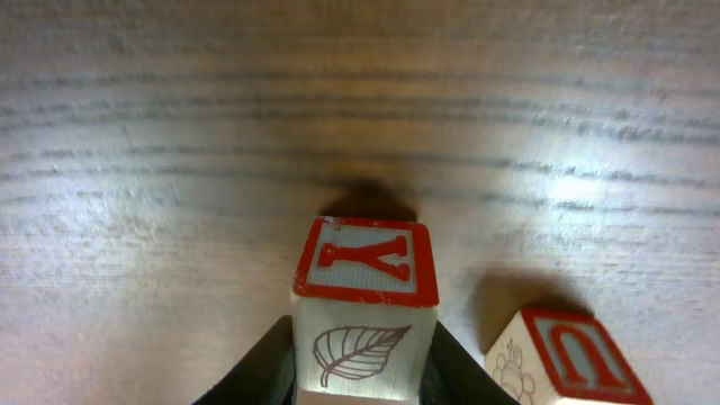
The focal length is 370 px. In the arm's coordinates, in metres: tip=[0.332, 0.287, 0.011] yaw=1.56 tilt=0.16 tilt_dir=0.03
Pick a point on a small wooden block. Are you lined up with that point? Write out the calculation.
Small wooden block: pixel (362, 304)
Where the gripper would land: (356, 335)
Error right in the picture ≈ 0.002 m
Error up in the picture ≈ 0.025 m
Picture right, in the arm's axes = (cos(yaw), sin(yaw)) = (cos(1.56), sin(1.56)) = (0.011, 1.000)
Picture up, in the arm's axes = (-sin(yaw), cos(yaw)) = (-1.000, 0.011)
Move = error right × picture right + error up × picture up = 0.002 × (0.011, 1.000) + 0.025 × (-1.000, 0.011) = (-0.025, 0.002) m
Target = tip + move = (0.332, 0.287) + (-0.025, 0.002) = (0.307, 0.289) m
Length of the move = √((-0.025)² + 0.002²) = 0.025 m
Lined up (within 0.02 m)? 0.025 ≥ 0.02, so no
